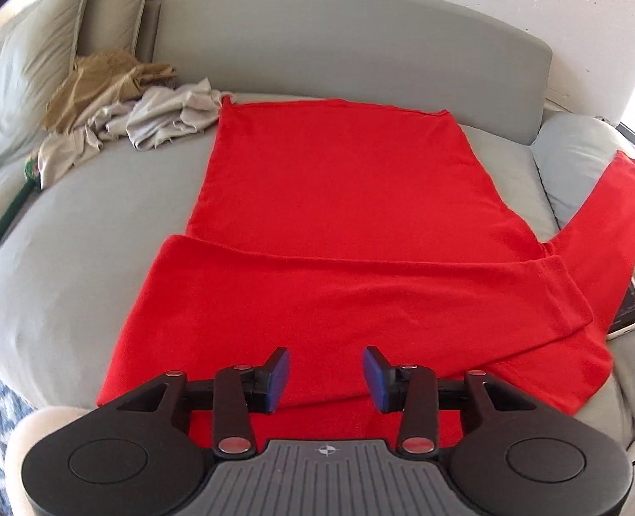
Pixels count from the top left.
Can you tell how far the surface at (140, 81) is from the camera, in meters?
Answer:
0.426 m
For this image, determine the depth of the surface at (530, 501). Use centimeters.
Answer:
3.3 cm
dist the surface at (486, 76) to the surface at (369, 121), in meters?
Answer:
0.278 m
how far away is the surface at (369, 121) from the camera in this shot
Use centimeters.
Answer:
45.6 cm
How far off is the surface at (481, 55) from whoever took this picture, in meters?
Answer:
0.446 m
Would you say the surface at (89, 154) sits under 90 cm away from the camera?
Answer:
Yes
